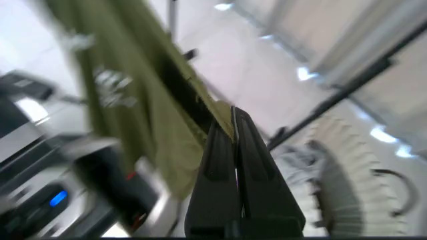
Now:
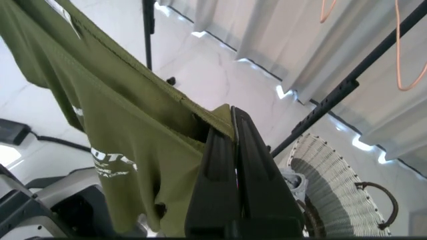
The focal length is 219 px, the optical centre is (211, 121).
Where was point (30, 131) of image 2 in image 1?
[55, 91]
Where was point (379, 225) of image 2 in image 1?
[391, 213]
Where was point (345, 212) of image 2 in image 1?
[358, 198]
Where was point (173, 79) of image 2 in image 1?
[195, 50]
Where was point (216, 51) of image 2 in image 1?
[241, 26]
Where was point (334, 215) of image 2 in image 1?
[346, 200]
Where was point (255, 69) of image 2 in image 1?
[279, 47]
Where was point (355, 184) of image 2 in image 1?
[372, 170]
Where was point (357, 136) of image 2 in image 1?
[380, 126]
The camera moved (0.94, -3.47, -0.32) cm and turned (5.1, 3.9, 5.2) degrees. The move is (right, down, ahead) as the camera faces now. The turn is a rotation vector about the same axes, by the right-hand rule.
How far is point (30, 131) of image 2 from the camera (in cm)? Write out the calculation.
In image 1: (55, 91)
Lens distortion: small
With the camera's turn undone = (55, 91) rotated by (-5.1, -3.9, -5.2) degrees = (31, 125)
Parallax in y = 125 - 131 = -6 px, too small to triangulate
Depth by eye ~ 104.7 cm
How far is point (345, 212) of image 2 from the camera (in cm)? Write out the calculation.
In image 1: (358, 198)
Lens distortion: small
With the camera's turn undone = (358, 198) rotated by (-5.1, -3.9, -5.2) degrees = (349, 204)
Parallax in y = 204 - 212 = -8 px, too small to triangulate
Depth by eye ~ 82.7 cm
